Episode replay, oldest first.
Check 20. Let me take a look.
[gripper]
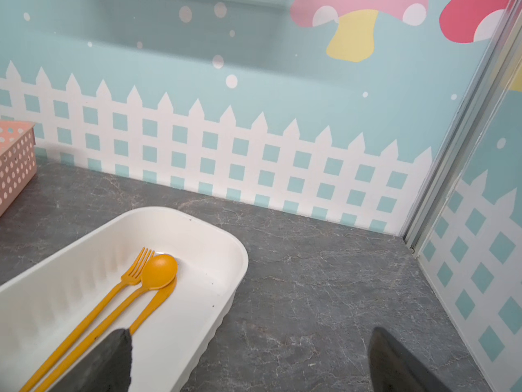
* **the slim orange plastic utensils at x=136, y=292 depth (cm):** 30.7
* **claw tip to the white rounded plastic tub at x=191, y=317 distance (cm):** 22.9
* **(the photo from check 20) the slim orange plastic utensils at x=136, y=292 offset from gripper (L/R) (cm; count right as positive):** -12.4
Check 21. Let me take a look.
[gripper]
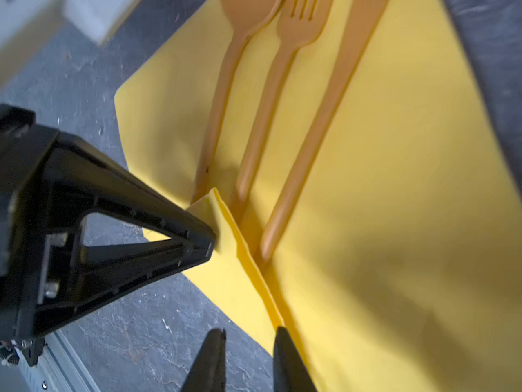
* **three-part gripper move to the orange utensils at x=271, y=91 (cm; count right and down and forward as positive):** [1.3, -6.8, 7.6]
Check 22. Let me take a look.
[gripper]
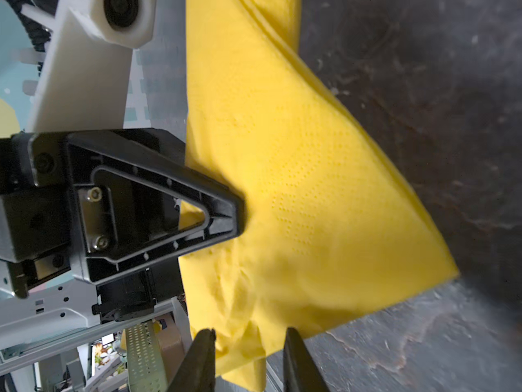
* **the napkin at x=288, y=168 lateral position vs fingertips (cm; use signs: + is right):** 1.5
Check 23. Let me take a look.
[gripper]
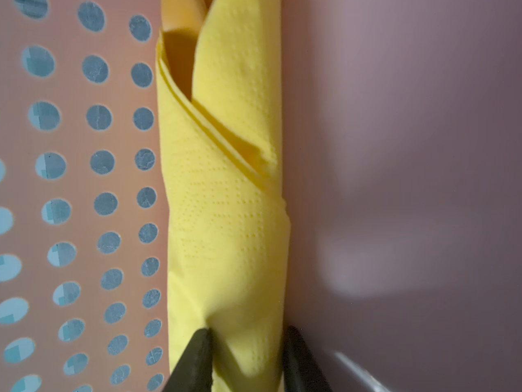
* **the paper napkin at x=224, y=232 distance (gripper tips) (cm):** 4.2
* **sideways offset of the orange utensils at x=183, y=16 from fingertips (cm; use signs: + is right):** -2.0
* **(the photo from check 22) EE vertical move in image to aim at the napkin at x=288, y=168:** up
